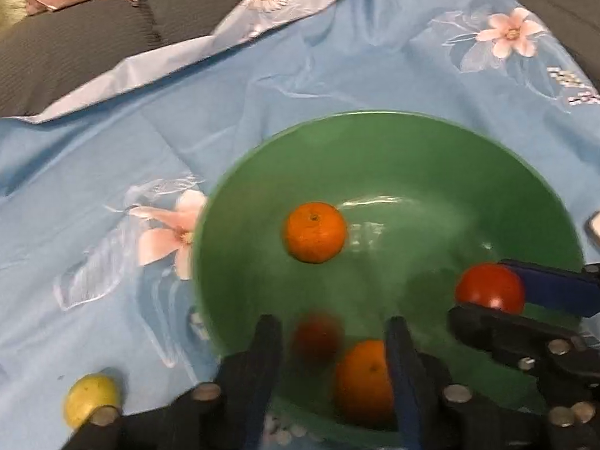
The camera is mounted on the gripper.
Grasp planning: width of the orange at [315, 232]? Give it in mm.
~42 mm
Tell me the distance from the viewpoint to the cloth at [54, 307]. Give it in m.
~0.195 m
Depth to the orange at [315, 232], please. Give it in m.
~0.226 m
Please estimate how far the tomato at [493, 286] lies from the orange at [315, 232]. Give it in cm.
~12.5 cm
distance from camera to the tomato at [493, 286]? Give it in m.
~0.131 m
